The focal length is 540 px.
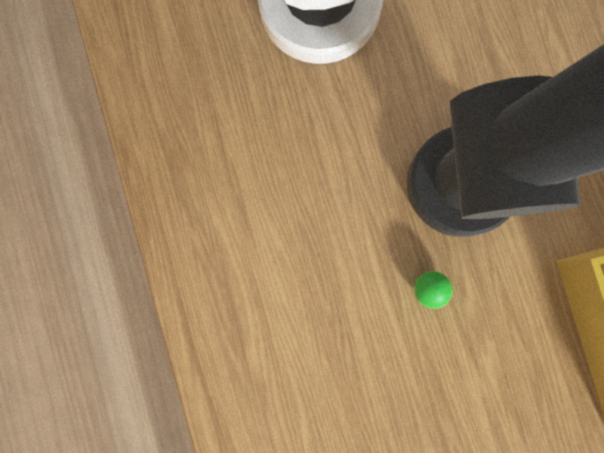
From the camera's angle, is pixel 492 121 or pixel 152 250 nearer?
pixel 492 121

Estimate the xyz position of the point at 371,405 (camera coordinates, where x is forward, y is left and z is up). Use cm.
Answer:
(58.6, -7.6, -19.5)

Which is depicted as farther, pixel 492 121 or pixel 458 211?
pixel 458 211

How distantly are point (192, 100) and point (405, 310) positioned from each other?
339 mm

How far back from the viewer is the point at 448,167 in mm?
518

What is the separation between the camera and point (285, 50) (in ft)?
2.002

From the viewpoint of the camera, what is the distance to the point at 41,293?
0.503 metres

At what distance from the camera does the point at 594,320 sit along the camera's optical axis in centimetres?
54.5

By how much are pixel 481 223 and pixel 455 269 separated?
63 mm

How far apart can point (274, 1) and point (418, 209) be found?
0.278 meters

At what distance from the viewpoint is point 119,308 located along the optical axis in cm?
68.5

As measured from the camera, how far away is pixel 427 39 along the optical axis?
619 millimetres

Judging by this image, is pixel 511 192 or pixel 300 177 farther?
pixel 300 177

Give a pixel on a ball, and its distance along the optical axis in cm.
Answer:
[433,289], 55.6 cm

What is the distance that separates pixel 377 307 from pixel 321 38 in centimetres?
30.2

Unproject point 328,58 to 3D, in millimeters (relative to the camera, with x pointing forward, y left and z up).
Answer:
(602, -29, 189)

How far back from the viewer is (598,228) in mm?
597

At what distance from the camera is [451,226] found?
56.5 cm
